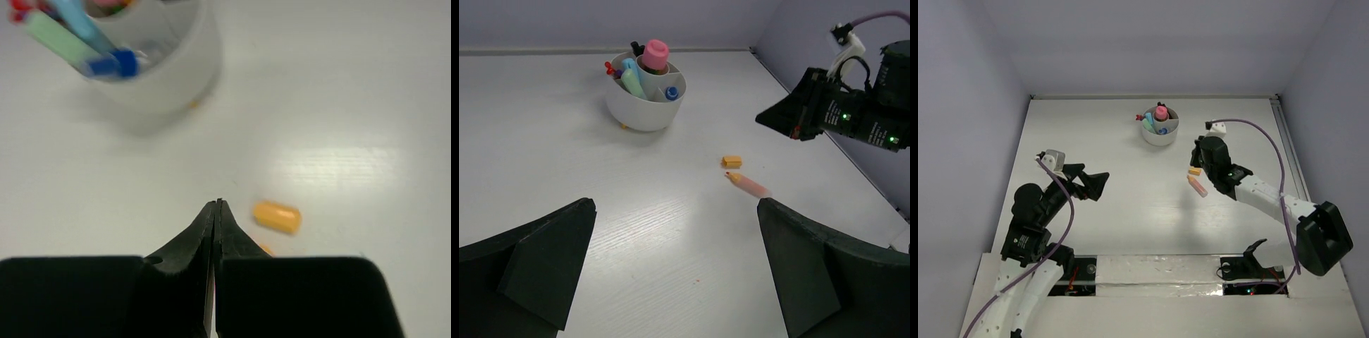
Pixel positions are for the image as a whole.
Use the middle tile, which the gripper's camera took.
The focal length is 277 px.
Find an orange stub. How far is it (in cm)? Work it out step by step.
Pixel: (732, 162)
Endpoints: (721, 162), (742, 162)
Apparent size = 742 − 721 = 21 px
Actual size ≈ 4.4 cm
Depth = focal length × actual size / apparent size = 277 × 4.4 / 21 = 58.0 cm
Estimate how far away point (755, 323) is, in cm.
40.9
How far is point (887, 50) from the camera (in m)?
0.285
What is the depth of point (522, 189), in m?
0.406
